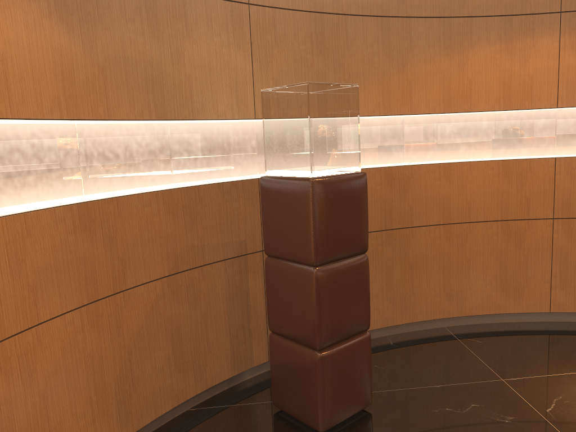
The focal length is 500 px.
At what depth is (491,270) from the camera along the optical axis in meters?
4.31

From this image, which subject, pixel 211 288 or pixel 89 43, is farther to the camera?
pixel 211 288

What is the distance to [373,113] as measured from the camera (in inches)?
153

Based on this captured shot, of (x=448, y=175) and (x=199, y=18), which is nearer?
(x=199, y=18)

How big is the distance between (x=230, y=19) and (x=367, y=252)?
2.03 meters

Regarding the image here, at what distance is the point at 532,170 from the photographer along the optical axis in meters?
4.17

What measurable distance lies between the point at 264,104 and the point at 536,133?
2.53 m

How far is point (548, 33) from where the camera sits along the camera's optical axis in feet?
13.1

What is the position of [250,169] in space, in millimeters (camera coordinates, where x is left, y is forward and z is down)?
(260, 3409, -317)

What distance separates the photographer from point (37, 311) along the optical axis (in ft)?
7.41

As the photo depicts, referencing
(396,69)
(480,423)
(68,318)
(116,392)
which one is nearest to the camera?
(68,318)

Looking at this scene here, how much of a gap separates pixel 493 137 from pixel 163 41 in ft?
9.04

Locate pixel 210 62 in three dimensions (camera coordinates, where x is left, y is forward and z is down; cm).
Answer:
(48, 312, -96)

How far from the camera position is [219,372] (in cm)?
336

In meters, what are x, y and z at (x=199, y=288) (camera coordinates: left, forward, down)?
(0.57, 3.19, 0.46)

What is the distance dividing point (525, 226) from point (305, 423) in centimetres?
258

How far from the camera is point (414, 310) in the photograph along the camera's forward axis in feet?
14.0

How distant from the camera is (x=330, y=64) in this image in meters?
3.69

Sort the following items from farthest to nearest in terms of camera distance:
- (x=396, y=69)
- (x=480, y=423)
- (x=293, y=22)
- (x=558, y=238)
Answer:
(x=558, y=238)
(x=396, y=69)
(x=293, y=22)
(x=480, y=423)

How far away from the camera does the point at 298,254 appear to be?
278 centimetres

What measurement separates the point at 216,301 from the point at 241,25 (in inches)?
71.8

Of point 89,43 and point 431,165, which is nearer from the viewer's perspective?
point 89,43

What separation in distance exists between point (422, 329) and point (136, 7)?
3.36 meters
